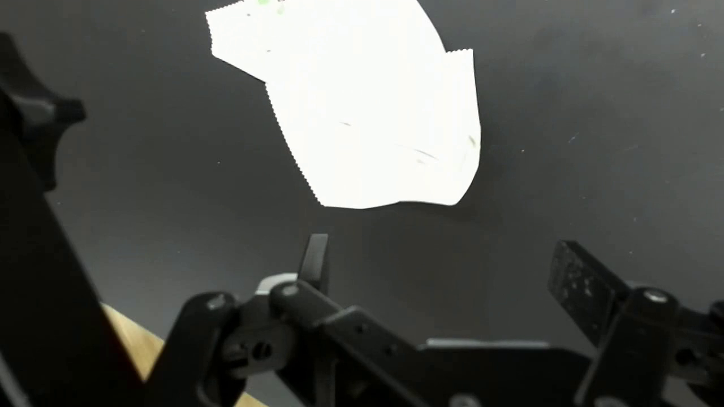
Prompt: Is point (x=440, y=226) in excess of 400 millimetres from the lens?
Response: nope

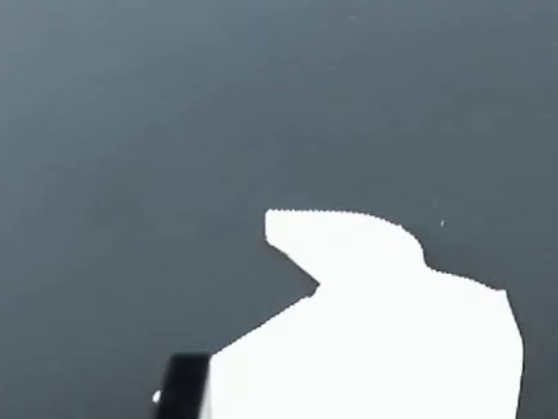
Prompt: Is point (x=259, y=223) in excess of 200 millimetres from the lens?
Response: yep

